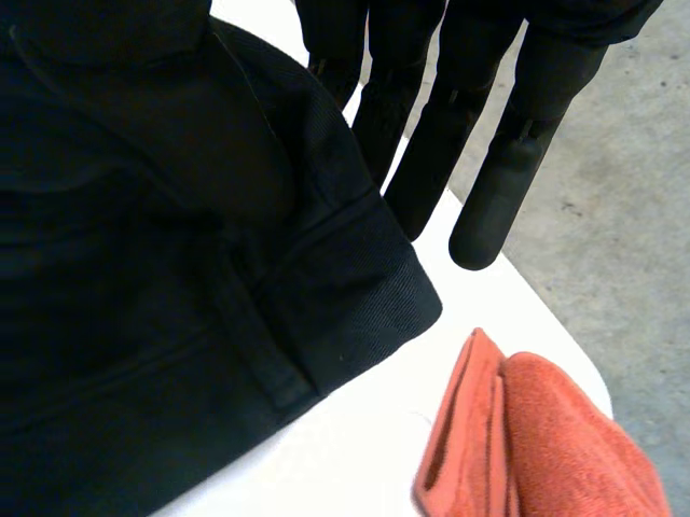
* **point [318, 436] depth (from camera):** 21.9 cm
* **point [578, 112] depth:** 52.0 cm
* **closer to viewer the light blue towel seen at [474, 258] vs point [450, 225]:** Light blue towel not visible
